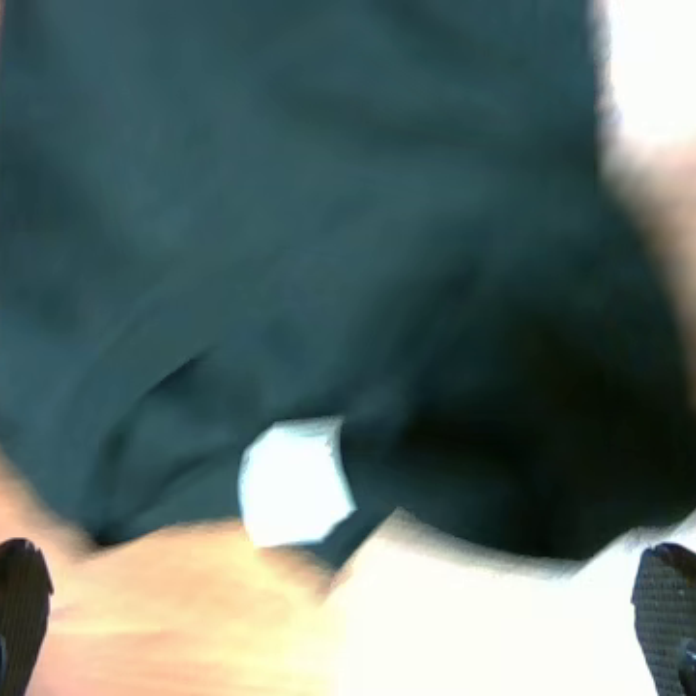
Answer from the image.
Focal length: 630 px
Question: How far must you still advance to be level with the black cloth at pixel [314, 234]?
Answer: approx. 15.7 cm

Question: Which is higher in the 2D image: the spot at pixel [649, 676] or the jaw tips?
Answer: the jaw tips

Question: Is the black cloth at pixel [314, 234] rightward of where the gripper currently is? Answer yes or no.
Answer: no

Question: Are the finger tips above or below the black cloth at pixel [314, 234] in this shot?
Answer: below

